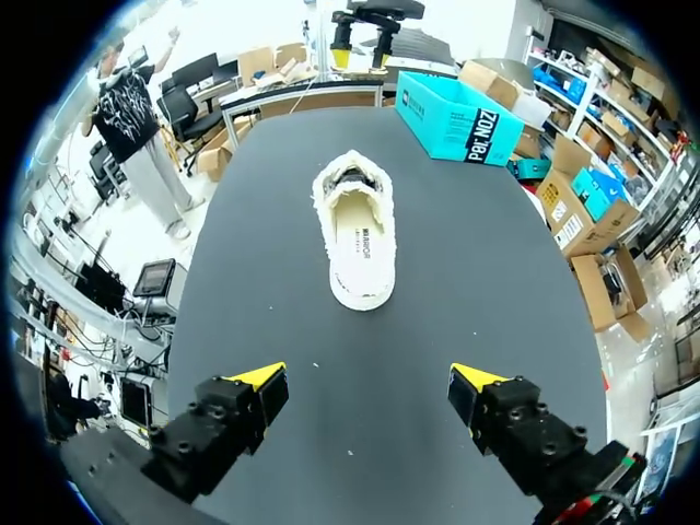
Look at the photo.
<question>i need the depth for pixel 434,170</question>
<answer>0.42 m</answer>
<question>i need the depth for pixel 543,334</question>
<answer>0.26 m</answer>
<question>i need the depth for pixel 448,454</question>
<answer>0.19 m</answer>
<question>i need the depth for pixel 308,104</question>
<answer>1.12 m</answer>
